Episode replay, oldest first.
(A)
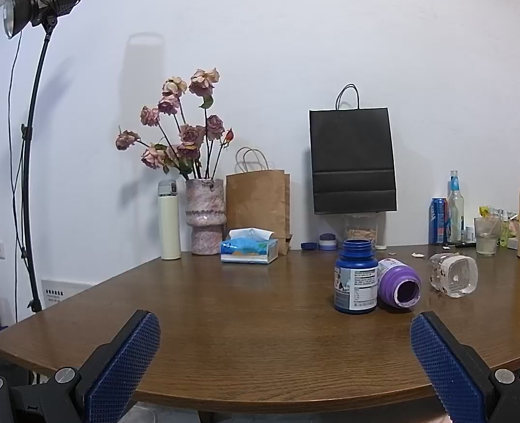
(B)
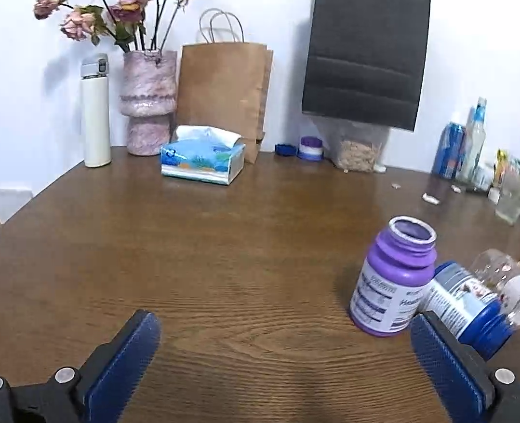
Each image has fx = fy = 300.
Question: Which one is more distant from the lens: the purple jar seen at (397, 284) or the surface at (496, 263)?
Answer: surface at (496, 263)

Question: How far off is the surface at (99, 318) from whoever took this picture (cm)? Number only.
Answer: 22.1

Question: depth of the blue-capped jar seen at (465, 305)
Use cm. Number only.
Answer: 19.4

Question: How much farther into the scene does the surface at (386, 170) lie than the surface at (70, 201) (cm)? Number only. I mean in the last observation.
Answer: 28.8

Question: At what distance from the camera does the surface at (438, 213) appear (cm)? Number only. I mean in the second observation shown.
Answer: 48.8

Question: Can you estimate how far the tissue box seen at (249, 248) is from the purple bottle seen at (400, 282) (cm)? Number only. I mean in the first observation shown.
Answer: 44.7

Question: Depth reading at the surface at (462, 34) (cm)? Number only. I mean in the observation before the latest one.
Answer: 86.4

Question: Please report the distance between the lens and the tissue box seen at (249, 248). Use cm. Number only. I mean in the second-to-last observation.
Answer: 74.2

